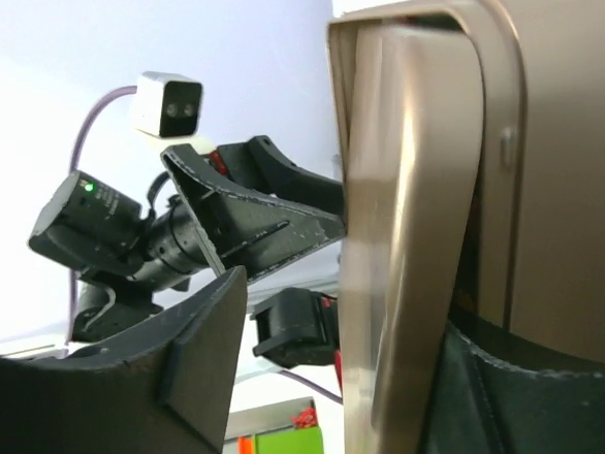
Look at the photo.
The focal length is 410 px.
(1) Give me the depth of the spot at pixel (587, 156).
Solution: It's about 8.3 cm away.
(2) Work out how far the spot at pixel (145, 420) is from the camera's viewpoint.
Solution: 6.4 cm.
(3) Please report the distance between the lens and the spot at pixel (74, 173).
Solution: Close to 30.3 cm.
(4) distance from camera to the spot at pixel (392, 124)?
Solution: Maybe 9.6 cm.
(5) Could you check if the spot at pixel (535, 173) is closer to the camera than 20 cm? Reply YES or NO.
Solution: YES
(6) Say which is nearer to the lens: the spot at pixel (294, 100) or the spot at pixel (147, 10).
Solution: It's the spot at pixel (147, 10).
